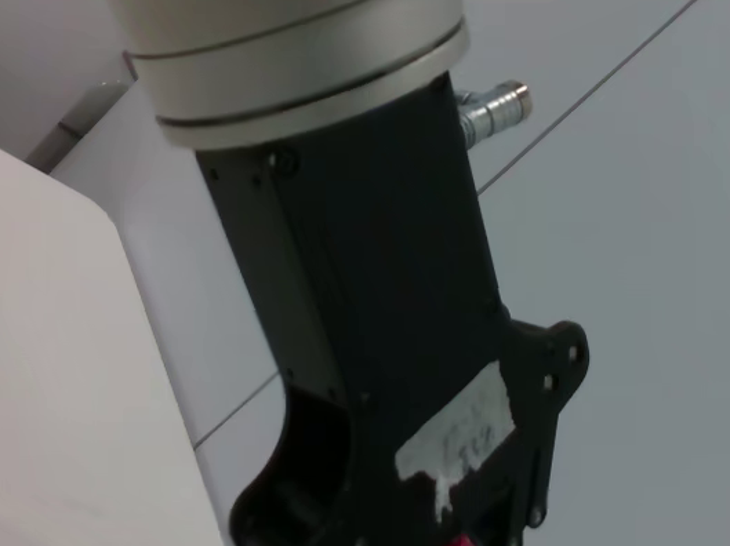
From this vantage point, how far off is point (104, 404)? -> 561 mm
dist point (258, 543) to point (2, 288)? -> 471 mm
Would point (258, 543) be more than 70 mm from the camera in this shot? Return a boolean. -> true
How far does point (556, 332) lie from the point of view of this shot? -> 164 mm
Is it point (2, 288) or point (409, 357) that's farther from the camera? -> point (2, 288)
